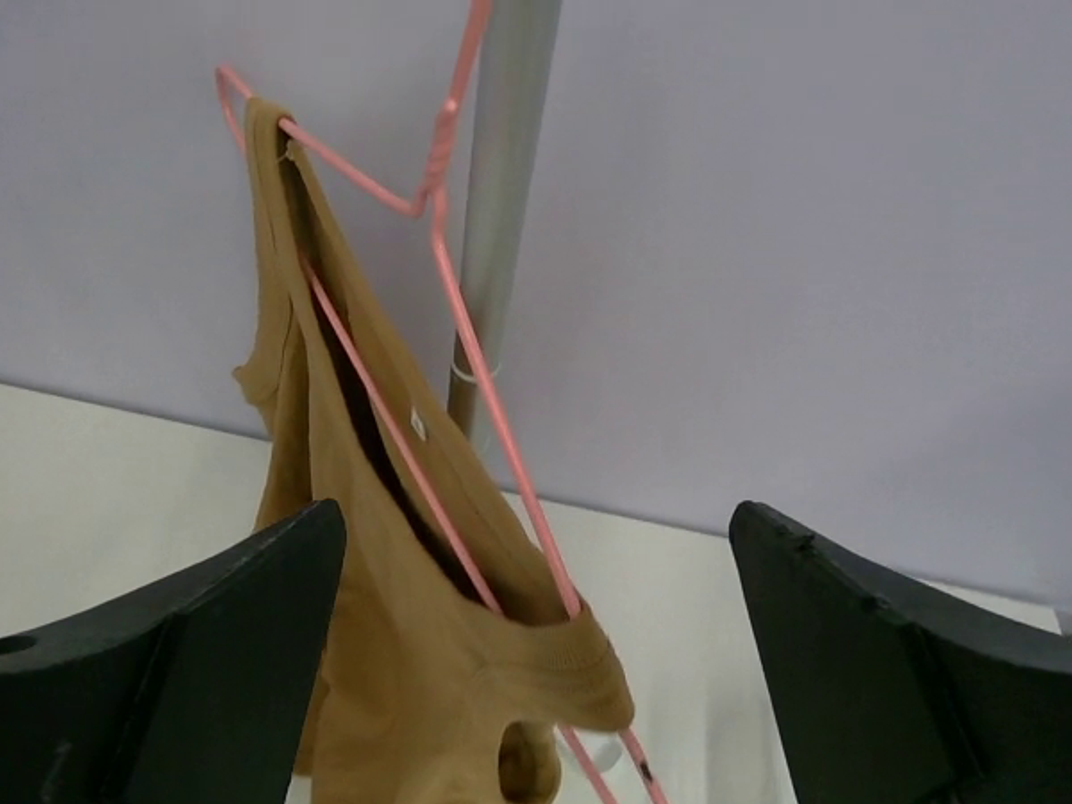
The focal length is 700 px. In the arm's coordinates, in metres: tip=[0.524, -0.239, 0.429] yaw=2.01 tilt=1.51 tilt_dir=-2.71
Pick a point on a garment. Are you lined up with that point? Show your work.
Garment: at (440, 695)
Where the gripper would land if lowered straight down: (423, 771)
Error right in the picture ~ 0.002 m
Error up in the picture ~ 0.027 m
Picture right, in the arm's axes = (cos(yaw), sin(yaw)) = (cos(2.01), sin(2.01)) = (-0.425, 0.905)
Picture up, in the arm's axes = (-sin(yaw), cos(yaw)) = (-0.905, -0.425)
Move = error right * picture right + error up * picture up = 0.002 * (-0.425, 0.905) + 0.027 * (-0.905, -0.425) = (-0.025, -0.010) m
Target = tip + move = (0.524, -0.239) + (-0.025, -0.010) = (0.499, -0.249) m
Length of the move = sqrt((-0.025)**2 + (-0.010)**2) = 0.027 m
Lined up (within 0.02 m)? 0.027 >= 0.02, so no
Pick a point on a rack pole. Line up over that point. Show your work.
Rack pole: at (517, 52)
Where the gripper would land if lowered straight down: (423, 771)
Error right in the picture ~ -0.020 m (measured in the arm's xy plane; from this camera angle, the point appears right of the landing spot)
Error up in the picture ~ 0.115 m
Picture right, in the arm's axes = (cos(yaw), sin(yaw)) = (cos(2.01), sin(2.01)) = (-0.425, 0.905)
Picture up, in the arm's axes = (-sin(yaw), cos(yaw)) = (-0.905, -0.425)
Move = error right * picture right + error up * picture up = -0.020 * (-0.425, 0.905) + 0.115 * (-0.905, -0.425) = (-0.096, -0.067) m
Target = tip + move = (0.524, -0.239) + (-0.096, -0.067) = (0.428, -0.306) m
Length of the move = sqrt((-0.096)**2 + (-0.067)**2) = 0.117 m
Lined up before moving (within 0.02 m)? 0.117 >= 0.02, so no
